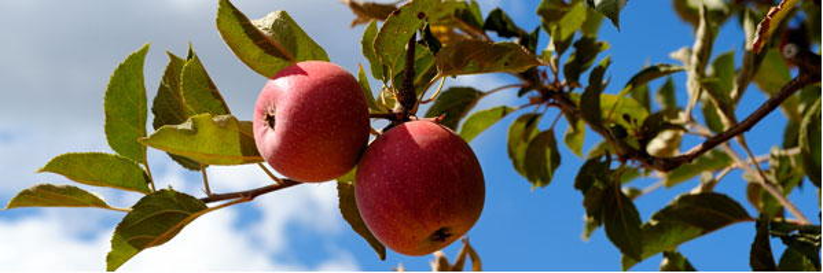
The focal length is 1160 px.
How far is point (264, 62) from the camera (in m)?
0.627
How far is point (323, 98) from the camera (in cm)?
58.1
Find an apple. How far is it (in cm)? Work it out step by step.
Position in the image: (419, 187)
Endpoints: (411, 254), (427, 121)
Apparent size = √((427 − 411)² + (254 − 121)²) = 134 px
Physical size ≈ 6.8 cm
Depth = focal length × physical size / apparent size = 1160 × 6.8 / 134 = 58.9 cm
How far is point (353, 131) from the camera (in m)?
0.591
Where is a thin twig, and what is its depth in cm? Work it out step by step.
Position in the image: (250, 192)
Endpoints: (201, 200), (300, 183)
Apparent size = √((300 − 201)² + (200 − 183)²) = 100 px
Physical size ≈ 5.8 cm
Depth = focal length × physical size / apparent size = 1160 × 5.8 / 100 = 67.3 cm
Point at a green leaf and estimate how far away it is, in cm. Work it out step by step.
Position in the image: (208, 140)
Endpoints: (140, 139), (256, 146)
Apparent size = √((256 − 140)² + (146 − 139)²) = 116 px
Physical size ≈ 6.1 cm
Depth = focal length × physical size / apparent size = 1160 × 6.1 / 116 = 61.0 cm
